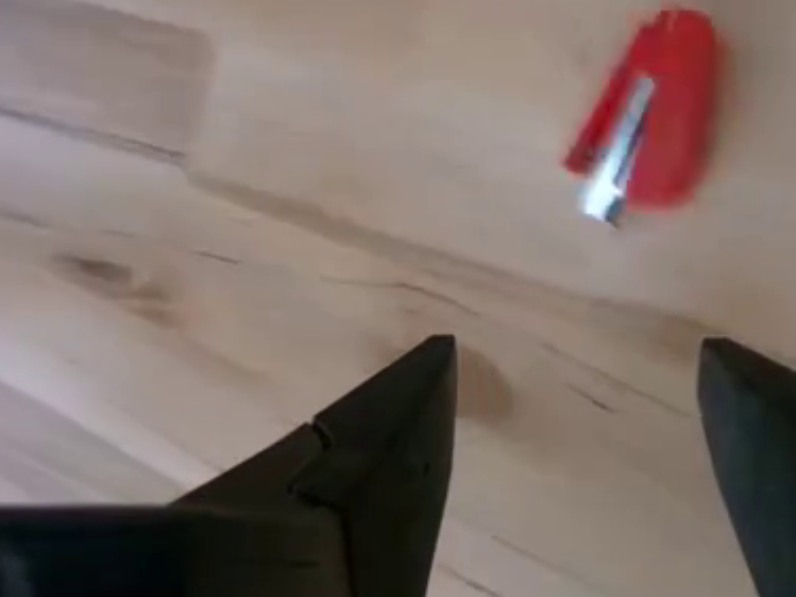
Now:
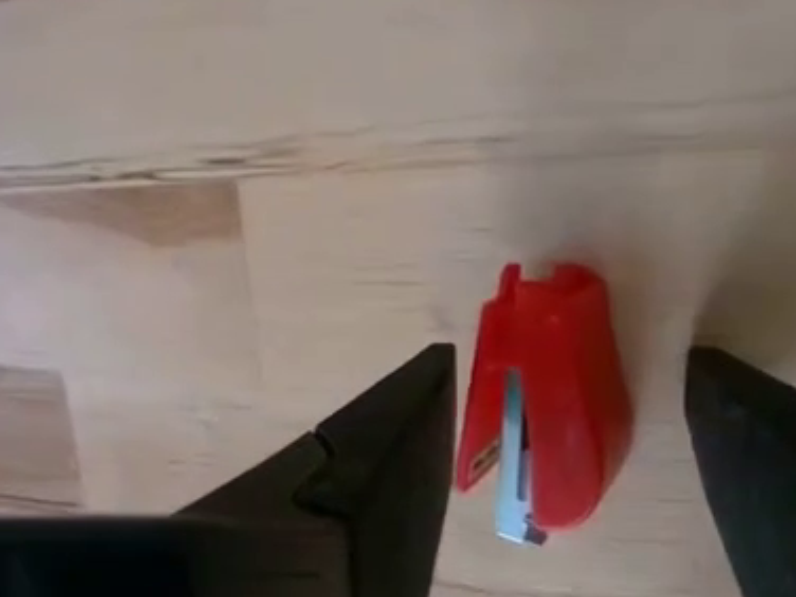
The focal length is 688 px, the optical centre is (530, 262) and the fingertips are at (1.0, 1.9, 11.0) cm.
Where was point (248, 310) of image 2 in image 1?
[415, 14]
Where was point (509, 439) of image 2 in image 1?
[622, 133]
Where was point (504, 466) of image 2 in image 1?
[610, 156]
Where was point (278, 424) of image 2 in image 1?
[407, 116]
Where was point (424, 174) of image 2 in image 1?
out of view
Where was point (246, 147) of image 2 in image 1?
out of view
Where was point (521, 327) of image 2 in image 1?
[665, 50]
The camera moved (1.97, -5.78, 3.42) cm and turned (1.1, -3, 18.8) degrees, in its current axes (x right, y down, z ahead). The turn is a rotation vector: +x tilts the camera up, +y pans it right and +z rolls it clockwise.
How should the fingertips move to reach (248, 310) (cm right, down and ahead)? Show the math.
In image 1: (415, 14)
Lens distortion: small
Corrected for the turn = (415, 14) rotated by (-1.1, 3, -18.8) degrees = (381, 75)
Shift in y = 75 - 310 = -235 px
Pixels from centre = 75 - 262 = -187 px
Depth = (focal length · move down - pixels from centre · move ahead) / shift = (688 · (-5.78) - (-187) · 3.42) / (-235) = (-3976.64 - (-639.54)) / (-235) = -3337.1 / (-235) = 14.2 cm
Right of the camera = (x - centre x) · depth / focal length = (248 - 530) · 14.2 / 688 = -5.8 cm
Down from the camera = (y - centre y) · depth / focal length = (310 - 262) · 14.2 / 688 = 1.0 cm
From the fingertips = (right, down, depth) - fingertips = (-5.8, 1.0, 14.2) - (1.0, 1.9, 11.0) = (-6.8, -0.9, 3.2) cm
Between the fingers? no
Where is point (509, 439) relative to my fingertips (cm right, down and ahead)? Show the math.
In image 1: (622, 133)
Lens distortion: small
Corrected for the turn = (622, 133) rotated by (-1.1, 3, -18.8) degrees = (613, 117)
Shift in y = 117 - 439 = -322 px
Pixels from centre = 117 - 262 = -145 px
Depth = (focal length · move down - pixels from centre · move ahead) / shift = (688 · (-5.78) - (-145) · 3.42) / (-322) = (-3976.64 - (-495.9)) / (-322) = -3480.74 / (-322) = 10.8 cm
Right of the camera = (x - centre x) · depth / focal length = (509 - 530) · 10.8 / 688 = -0.3 cm
Down from the camera = (y - centre y) · depth / focal length = (439 - 262) · 10.8 / 688 = 2.8 cm
From the fingertips = (right, down, depth) - fingertips = (-0.3, 2.8, 10.8) - (1.0, 1.9, 11.0) = (-1.3, 0.9, -0.2) cm
Between the fingers? yes
